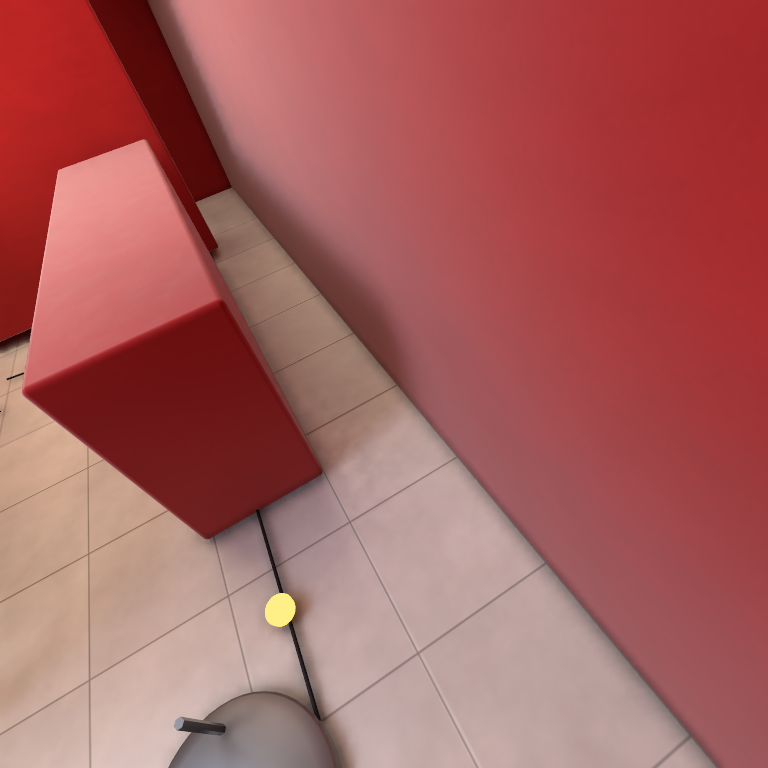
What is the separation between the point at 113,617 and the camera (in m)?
0.93

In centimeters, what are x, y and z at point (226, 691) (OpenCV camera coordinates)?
(-29.5, 57.7, 78.9)

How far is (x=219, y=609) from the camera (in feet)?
2.93

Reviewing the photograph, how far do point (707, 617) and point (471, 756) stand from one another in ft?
1.46

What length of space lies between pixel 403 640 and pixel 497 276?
2.232 feet

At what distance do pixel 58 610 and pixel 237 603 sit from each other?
17.39 inches

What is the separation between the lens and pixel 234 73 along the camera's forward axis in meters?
1.16

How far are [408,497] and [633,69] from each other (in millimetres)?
860

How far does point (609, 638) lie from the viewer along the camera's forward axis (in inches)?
28.73

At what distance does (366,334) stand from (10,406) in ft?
4.42

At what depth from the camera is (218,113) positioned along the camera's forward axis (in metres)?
1.72

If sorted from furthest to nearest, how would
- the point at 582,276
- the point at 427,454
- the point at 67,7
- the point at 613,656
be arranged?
the point at 67,7, the point at 427,454, the point at 613,656, the point at 582,276

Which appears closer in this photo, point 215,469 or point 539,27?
point 539,27

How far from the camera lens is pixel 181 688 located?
80.7 cm

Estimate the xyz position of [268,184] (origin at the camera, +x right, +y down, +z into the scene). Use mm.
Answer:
(-412, -712, 1502)

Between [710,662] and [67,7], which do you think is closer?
[710,662]

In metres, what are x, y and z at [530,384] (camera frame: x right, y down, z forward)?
(0.193, 0.001, 0.555)

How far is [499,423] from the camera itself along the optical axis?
2.318ft

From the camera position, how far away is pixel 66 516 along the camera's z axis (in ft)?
3.74

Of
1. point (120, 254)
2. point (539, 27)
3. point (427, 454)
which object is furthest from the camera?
point (427, 454)

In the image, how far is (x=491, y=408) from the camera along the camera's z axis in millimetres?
706

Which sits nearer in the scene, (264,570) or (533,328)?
(533,328)

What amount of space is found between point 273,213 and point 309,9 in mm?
1171
